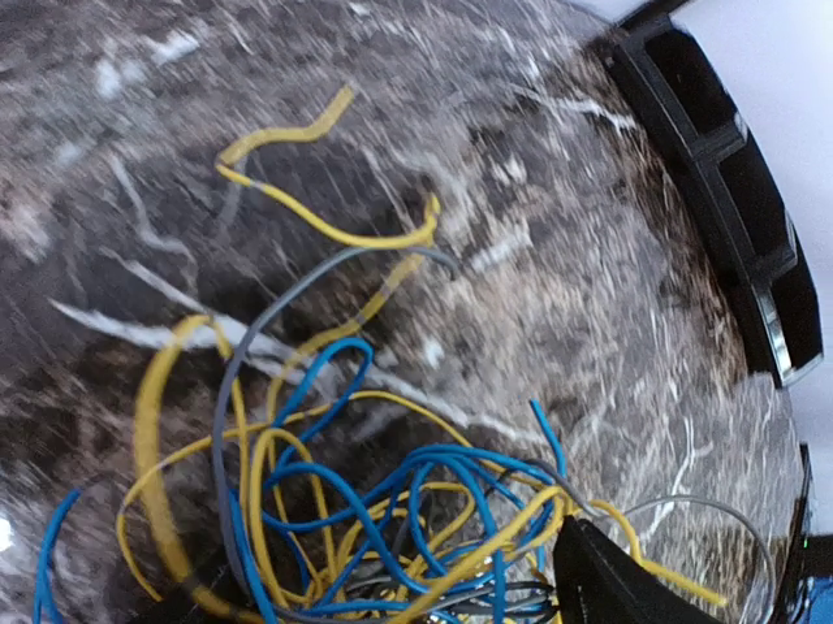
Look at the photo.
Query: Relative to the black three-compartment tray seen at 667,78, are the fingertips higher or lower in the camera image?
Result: Lower.
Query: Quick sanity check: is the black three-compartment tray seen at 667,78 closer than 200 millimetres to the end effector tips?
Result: No.
